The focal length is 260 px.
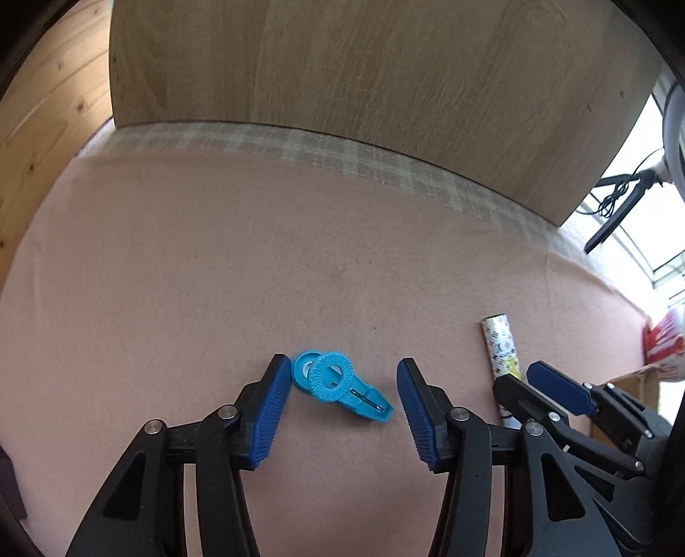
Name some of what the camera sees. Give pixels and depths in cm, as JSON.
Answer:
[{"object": "lighter", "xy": [499, 349], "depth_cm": 14.5}, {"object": "pink cloth", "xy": [257, 266], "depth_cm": 13.9}, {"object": "small blue clip", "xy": [341, 387], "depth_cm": 10.4}]

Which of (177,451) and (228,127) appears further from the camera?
(228,127)

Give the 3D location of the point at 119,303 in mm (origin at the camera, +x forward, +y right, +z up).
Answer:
(109, -128, -7)

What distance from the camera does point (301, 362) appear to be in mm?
120

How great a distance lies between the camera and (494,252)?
189mm

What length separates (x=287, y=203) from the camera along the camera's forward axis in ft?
0.523

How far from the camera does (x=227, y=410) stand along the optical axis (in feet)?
0.250

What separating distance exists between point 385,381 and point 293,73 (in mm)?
224

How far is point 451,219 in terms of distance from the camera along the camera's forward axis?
0.622 feet

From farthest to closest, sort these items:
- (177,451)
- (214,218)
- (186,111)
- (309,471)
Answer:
(186,111)
(214,218)
(309,471)
(177,451)

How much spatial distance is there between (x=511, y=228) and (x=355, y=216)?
0.163 metres

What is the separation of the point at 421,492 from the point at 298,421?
8.1cm

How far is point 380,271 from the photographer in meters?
0.156

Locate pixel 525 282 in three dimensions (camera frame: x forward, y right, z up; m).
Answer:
(0.187, 0.154, 0.008)

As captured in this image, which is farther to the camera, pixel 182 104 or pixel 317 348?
pixel 182 104

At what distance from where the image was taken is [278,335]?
12.8cm

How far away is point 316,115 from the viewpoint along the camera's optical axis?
182 mm

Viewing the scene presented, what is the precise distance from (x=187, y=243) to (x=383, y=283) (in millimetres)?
119
